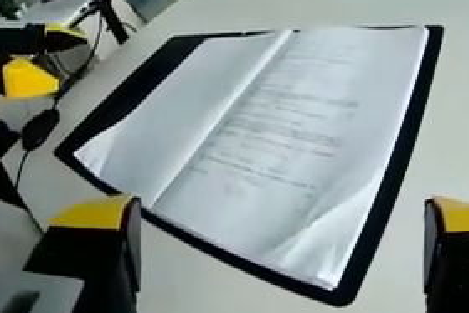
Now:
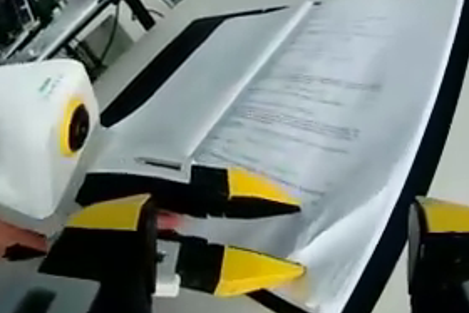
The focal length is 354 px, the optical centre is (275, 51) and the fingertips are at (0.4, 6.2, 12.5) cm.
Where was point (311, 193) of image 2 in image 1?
[304, 187]
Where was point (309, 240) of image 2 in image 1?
[305, 225]
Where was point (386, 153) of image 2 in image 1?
[366, 157]
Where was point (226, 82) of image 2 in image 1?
[216, 97]
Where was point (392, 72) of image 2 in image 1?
[367, 93]
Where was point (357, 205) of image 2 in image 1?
[346, 197]
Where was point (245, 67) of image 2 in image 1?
[233, 85]
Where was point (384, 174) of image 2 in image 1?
[366, 174]
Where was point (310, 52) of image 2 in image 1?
[293, 74]
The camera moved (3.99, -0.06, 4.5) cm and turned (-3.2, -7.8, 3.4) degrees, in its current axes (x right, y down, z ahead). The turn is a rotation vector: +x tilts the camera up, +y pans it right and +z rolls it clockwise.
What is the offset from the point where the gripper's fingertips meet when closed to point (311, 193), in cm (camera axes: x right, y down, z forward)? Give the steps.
In image 1: (304, 187)
Lens distortion: small
Corrected for the turn = (304, 187) rotated by (3.2, 7.8, -3.4) degrees = (360, 164)
Shift in x = 360 - 311 = 49 px
Pixels from centre = 360 - 275 = 85 px
Depth = (focal length * move right - pixels from centre * move ahead) / shift = (354 * 3.99 - 85 * 4.5) / 49 = (1412.46 - 382.5) / 49 = 1029.96 / 49 = 21.0 cm
Right of the camera ~ 2.3 cm
Down from the camera ~ 9.0 cm
From the fingertips = (right, down, depth) - fingertips = (2.3, 9.0, 21.0) - (0.4, 6.2, 12.5) = (1.9, 2.8, 8.5) cm
Between the fingers? no
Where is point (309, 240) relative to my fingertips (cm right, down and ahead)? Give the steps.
In image 1: (305, 225)
Lens distortion: significant, but it mostly cancels in the depth
Corrected for the turn = (305, 225) rotated by (3.2, 7.8, -3.4) degrees = (363, 201)
Shift in x = 363 - 309 = 54 px
Pixels from centre = 363 - 275 = 88 px
Depth = (focal length * move right - pixels from centre * move ahead) / shift = (354 * 3.99 - 88 * 4.5) / 54 = (1412.46 - 396) / 54 = 1016.46 / 54 = 18.8 cm
Right of the camera ~ 2.0 cm
Down from the camera ~ 11.2 cm
From the fingertips = (right, down, depth) - fingertips = (2.0, 11.2, 18.8) - (0.4, 6.2, 12.5) = (1.6, 5.0, 6.3) cm
Between the fingers? no
